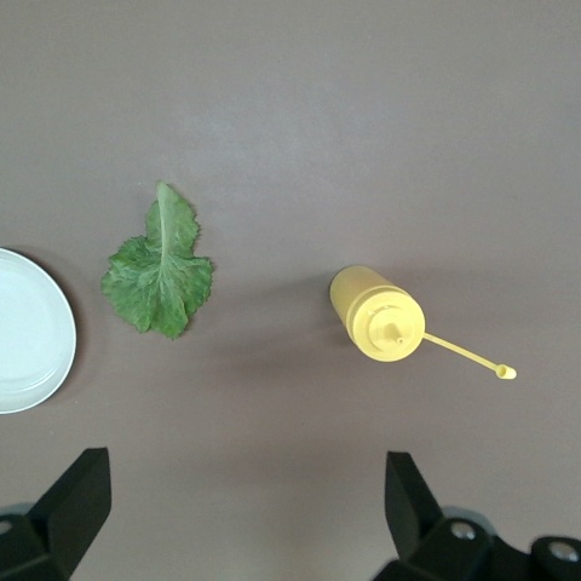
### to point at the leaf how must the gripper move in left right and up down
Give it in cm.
I'd say 13.1 cm left and 2.5 cm up.

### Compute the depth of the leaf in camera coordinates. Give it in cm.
The depth is 53.1 cm.

